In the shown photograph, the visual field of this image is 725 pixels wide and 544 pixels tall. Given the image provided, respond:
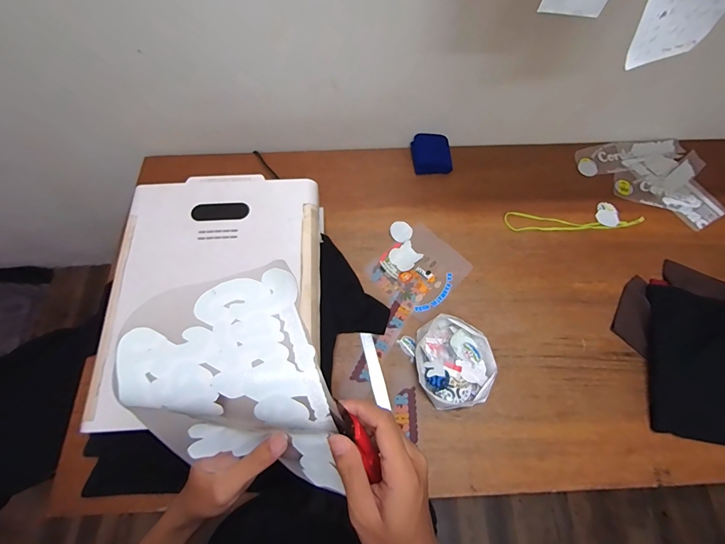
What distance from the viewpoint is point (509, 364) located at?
787 mm

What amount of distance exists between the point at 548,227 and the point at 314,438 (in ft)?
2.889

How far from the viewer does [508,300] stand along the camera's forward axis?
848 mm

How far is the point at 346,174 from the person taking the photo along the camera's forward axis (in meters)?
1.034

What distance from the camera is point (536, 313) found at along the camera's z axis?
829mm

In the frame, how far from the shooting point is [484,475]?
2.315ft

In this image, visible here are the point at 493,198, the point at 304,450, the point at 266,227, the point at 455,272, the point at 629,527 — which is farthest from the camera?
the point at 629,527

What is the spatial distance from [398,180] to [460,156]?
0.207m

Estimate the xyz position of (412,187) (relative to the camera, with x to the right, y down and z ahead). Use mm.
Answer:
(145, -246, 992)

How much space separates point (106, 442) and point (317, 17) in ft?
3.307

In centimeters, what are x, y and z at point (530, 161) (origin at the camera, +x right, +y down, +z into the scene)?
(50.6, -33.3, 103.2)

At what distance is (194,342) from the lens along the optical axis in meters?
0.273

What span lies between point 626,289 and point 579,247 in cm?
14.8

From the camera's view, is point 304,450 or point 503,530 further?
point 503,530

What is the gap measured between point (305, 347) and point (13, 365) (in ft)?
3.769

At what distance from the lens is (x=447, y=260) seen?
0.894 m

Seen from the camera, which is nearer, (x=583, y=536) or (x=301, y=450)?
(x=301, y=450)

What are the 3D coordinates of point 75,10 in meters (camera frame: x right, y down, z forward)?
(-0.773, -0.704, 0.923)

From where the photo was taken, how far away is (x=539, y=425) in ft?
2.419

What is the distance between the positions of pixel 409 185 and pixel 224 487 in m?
0.867

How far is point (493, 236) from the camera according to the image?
3.028ft

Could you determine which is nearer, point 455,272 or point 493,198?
point 455,272

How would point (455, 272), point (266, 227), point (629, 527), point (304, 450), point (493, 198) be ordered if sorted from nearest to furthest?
1. point (304, 450)
2. point (266, 227)
3. point (455, 272)
4. point (493, 198)
5. point (629, 527)
